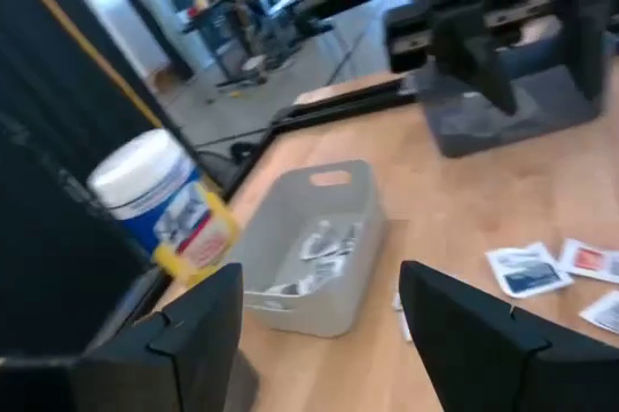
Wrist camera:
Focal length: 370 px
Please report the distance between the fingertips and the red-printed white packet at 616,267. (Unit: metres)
Approximately 0.310 m.
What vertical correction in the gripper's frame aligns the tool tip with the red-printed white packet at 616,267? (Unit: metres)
Down: 0.086 m.
